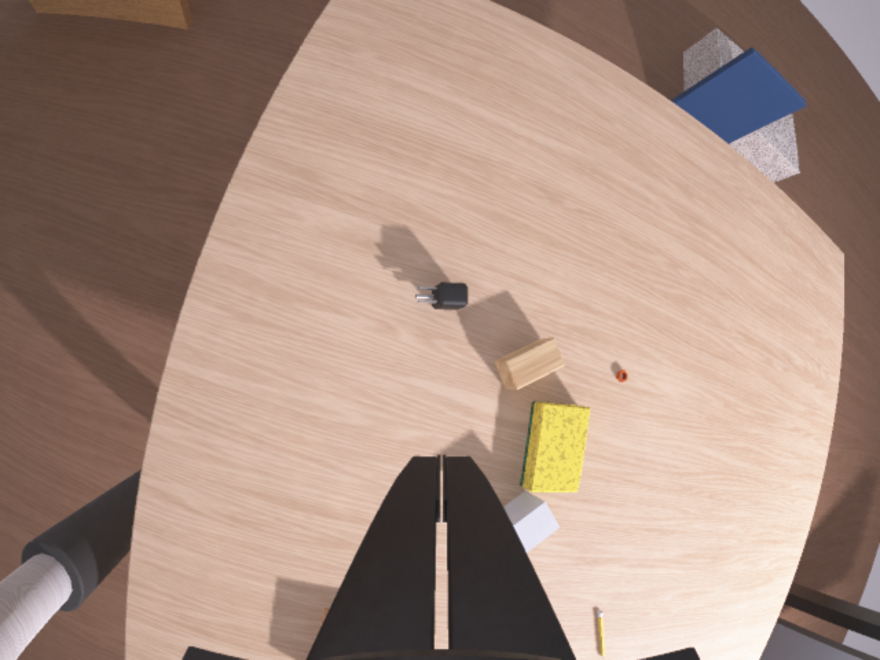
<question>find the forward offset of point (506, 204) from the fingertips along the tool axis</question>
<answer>Approx. 0.385m.</answer>
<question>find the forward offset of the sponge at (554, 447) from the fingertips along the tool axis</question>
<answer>Approx. 0.281m.</answer>
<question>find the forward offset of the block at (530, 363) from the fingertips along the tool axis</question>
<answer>Approx. 0.300m.</answer>
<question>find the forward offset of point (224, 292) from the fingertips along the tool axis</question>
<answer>Approx. 0.273m.</answer>
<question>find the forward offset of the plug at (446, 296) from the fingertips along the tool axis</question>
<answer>Approx. 0.293m.</answer>
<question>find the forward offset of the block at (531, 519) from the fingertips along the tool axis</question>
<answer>Approx. 0.231m.</answer>
